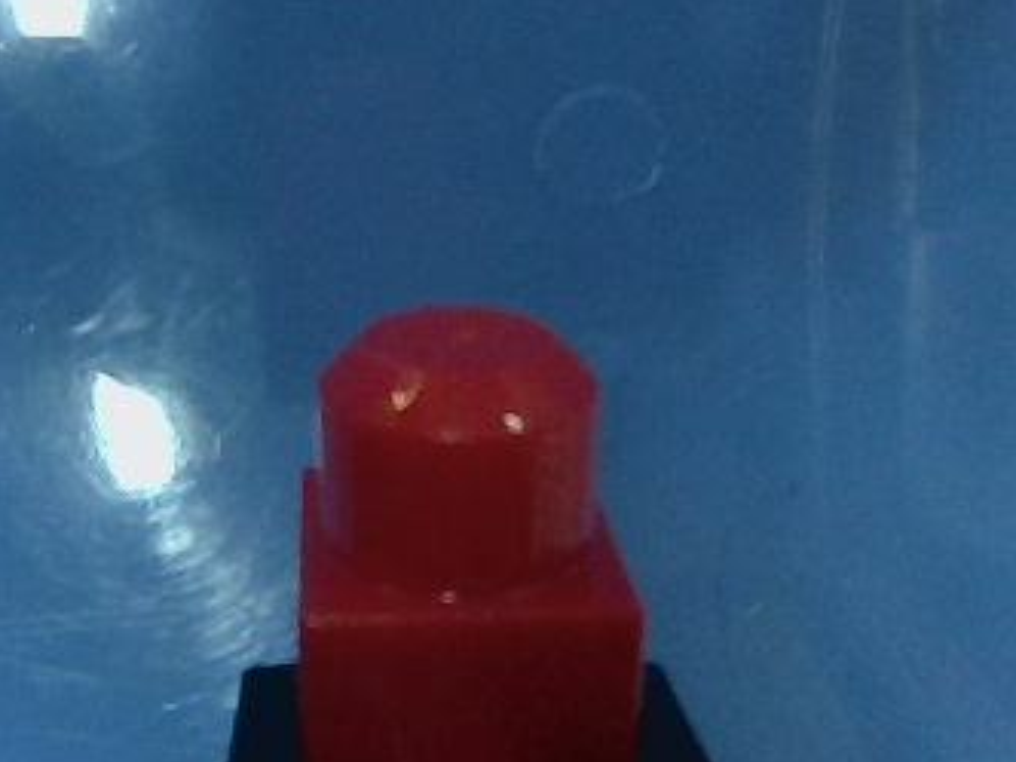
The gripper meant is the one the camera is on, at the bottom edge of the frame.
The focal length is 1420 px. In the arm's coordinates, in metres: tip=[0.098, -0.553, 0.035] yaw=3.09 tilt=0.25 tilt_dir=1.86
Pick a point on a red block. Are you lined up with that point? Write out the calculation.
Red block: at (466, 595)
Going straight down, the gripper lands at: (451, 750)
Gap right in the picture: about -0.002 m
Gap up in the picture: about 0.036 m
Picture right, in the arm's axes = (cos(yaw), sin(yaw)) = (cos(3.09), sin(3.09)) = (-0.999, 0.052)
Picture up, in the arm's axes = (-sin(yaw), cos(yaw)) = (-0.052, -0.999)
Move = gap right * picture right + gap up * picture up = -0.002 * (-0.999, 0.052) + 0.036 * (-0.052, -0.999) = (0.000, -0.036) m
New position = tip + move = (0.098, -0.553) + (0.000, -0.036) = (0.098, -0.589) m
Distance to move = sqrt(0.000^2 + (-0.036)^2) = 0.036 m
Lined up (within 0.02 m)? 0.036 >= 0.02, so no
